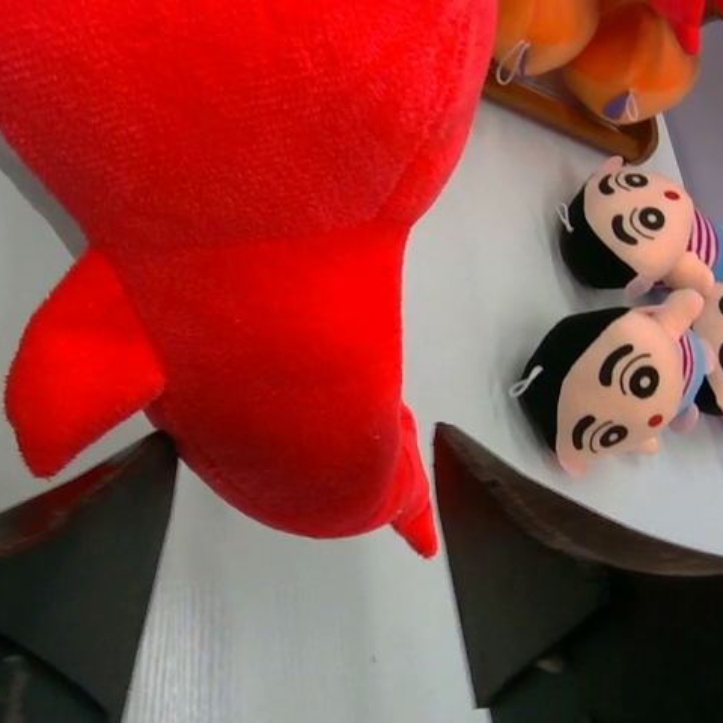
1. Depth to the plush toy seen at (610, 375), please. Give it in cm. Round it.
41
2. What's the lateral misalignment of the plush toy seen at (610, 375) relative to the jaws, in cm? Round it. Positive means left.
-20
